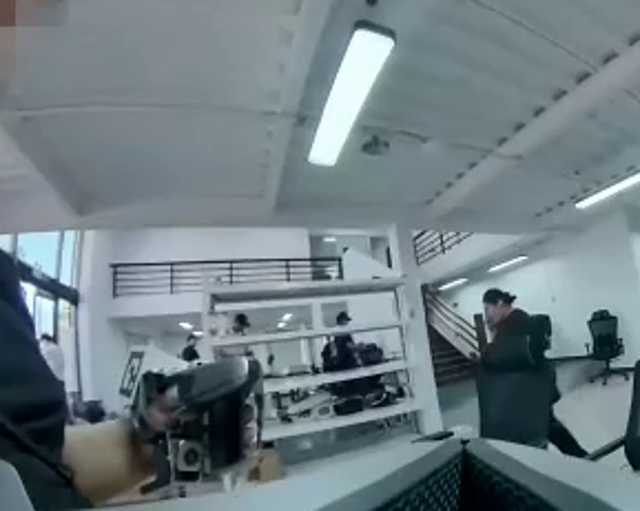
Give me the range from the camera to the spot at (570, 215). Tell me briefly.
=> It's roughly 13.3 feet from the lens.
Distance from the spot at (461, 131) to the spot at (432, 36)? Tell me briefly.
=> They're about 3.6 feet apart.
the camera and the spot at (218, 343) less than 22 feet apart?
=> Yep
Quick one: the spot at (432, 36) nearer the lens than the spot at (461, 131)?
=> Yep
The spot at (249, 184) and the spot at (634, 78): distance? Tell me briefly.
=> It comes to 11.2 feet.
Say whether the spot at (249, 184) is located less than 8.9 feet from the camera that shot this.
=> Nope
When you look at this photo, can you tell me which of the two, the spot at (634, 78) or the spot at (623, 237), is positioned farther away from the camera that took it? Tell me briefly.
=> It would be the spot at (623, 237).
